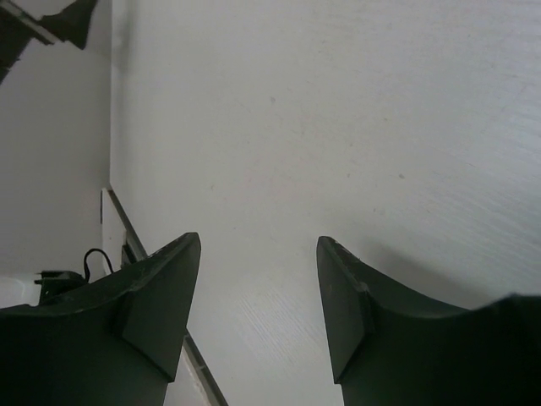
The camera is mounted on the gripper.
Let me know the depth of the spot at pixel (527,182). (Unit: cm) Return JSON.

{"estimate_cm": 12.1}

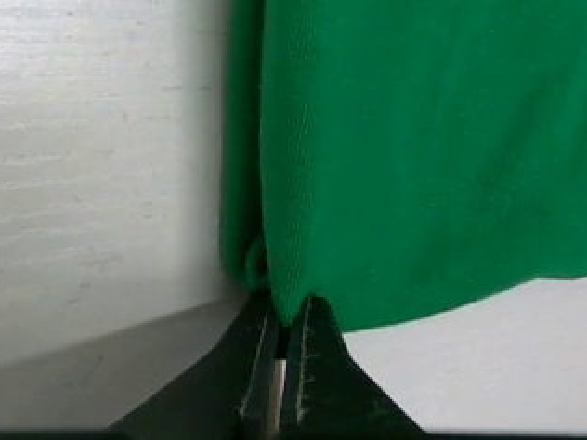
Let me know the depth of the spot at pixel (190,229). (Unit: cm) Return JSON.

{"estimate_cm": 13.5}

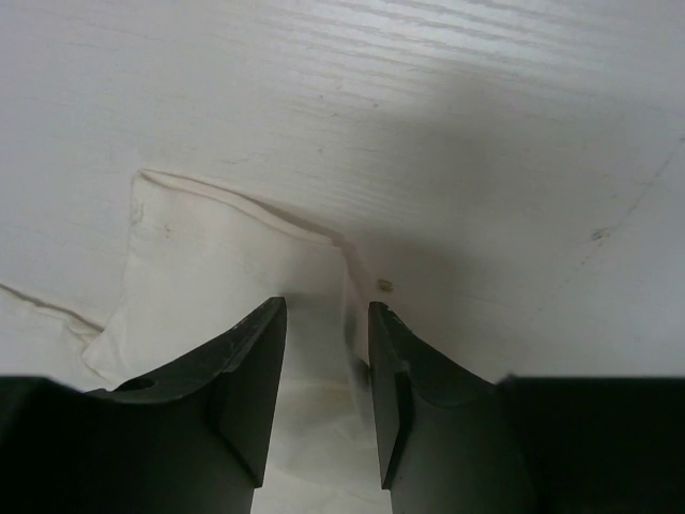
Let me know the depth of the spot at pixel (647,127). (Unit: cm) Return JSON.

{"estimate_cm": 12.1}

